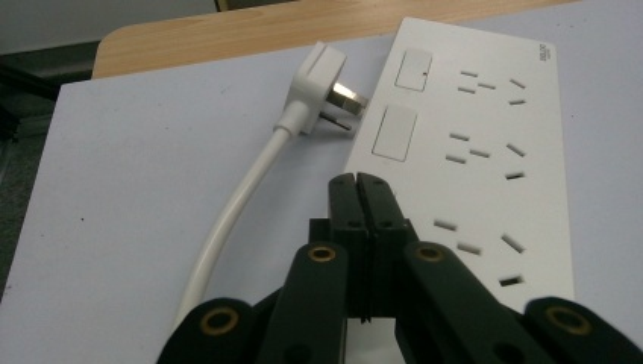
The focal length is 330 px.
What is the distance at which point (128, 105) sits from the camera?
0.19 metres

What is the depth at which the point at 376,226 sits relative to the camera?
0.08 meters

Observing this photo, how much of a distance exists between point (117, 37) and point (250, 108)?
163 millimetres

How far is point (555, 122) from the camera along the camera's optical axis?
0.481ft

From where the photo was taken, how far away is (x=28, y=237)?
0.14 meters

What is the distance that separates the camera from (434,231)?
4.62 inches

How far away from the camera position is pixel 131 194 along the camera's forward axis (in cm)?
15.6

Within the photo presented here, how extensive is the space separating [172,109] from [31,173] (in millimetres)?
1109

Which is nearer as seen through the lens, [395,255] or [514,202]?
[395,255]

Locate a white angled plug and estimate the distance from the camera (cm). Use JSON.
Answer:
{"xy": [322, 87], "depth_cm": 14.8}

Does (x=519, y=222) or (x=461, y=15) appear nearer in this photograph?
(x=519, y=222)

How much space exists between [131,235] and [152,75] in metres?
0.11

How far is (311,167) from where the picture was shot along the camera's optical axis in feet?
0.54

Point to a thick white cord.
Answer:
(228, 220)

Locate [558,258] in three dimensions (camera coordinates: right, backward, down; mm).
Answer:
(81, -112, 26)

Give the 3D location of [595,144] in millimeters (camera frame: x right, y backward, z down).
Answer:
(143, -171, -20)

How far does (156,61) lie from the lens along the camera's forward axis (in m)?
0.25

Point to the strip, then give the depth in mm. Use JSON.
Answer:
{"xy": [470, 144], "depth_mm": 139}

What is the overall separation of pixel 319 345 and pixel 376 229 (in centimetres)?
3.4

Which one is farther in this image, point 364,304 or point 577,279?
point 577,279
